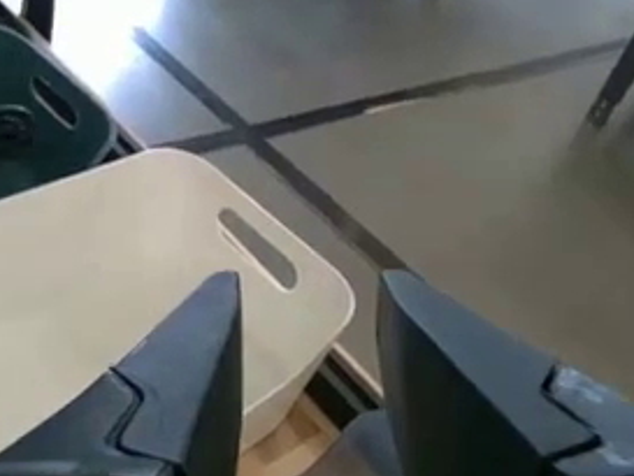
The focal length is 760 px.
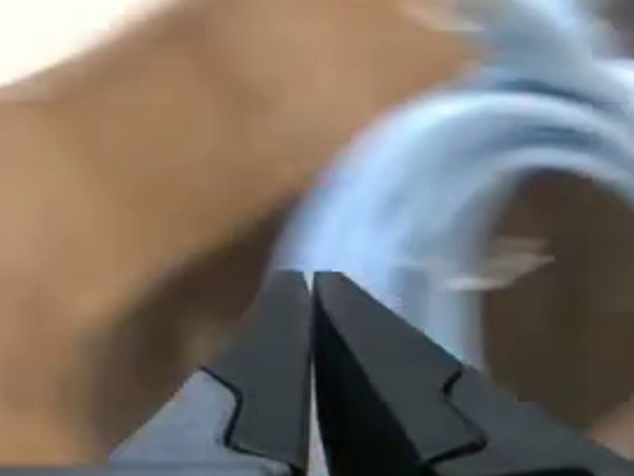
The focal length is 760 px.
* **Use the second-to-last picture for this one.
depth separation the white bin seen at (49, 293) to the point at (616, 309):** 1.7 m
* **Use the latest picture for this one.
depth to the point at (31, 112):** 0.2 m
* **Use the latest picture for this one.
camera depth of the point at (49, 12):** 0.2 m
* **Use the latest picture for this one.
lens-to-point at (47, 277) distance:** 0.2 m
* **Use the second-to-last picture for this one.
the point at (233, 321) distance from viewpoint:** 0.1 m
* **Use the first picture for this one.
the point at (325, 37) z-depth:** 2.8 m
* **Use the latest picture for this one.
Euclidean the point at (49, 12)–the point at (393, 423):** 0.2 m
